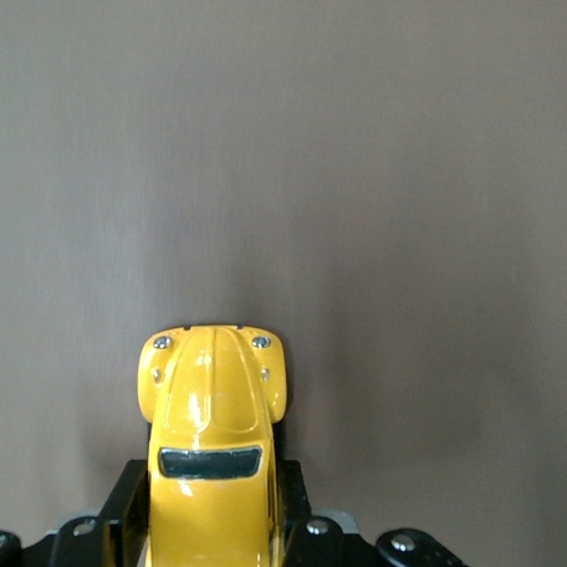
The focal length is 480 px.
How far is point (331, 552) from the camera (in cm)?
10.6
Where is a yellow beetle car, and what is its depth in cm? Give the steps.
Pixel: (212, 379)
Edges: (148, 461), (274, 461)
Size in the image = 274 - 148 = 126 px
Actual size ≈ 3.6 cm
Distance = focal length · actual size / size in the image = 480 · 3.6 / 126 = 13.7 cm
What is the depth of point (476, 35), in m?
0.160
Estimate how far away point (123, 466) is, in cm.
16.2
